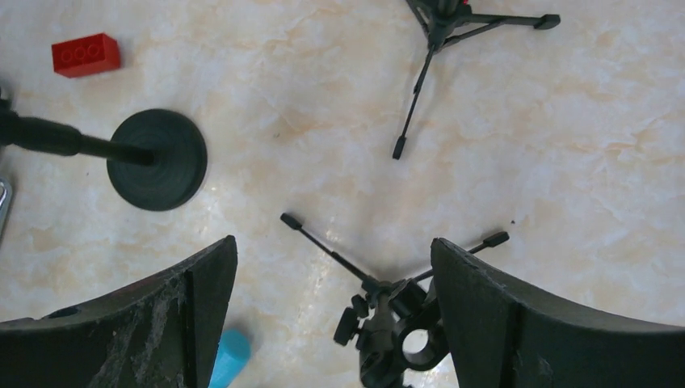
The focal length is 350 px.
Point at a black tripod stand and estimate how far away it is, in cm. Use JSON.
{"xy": [443, 15], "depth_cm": 27.5}
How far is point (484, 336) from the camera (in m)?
0.09
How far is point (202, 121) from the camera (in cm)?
37.5
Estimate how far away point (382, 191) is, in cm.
34.8
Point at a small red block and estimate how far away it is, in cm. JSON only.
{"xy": [86, 56], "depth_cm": 37.4}
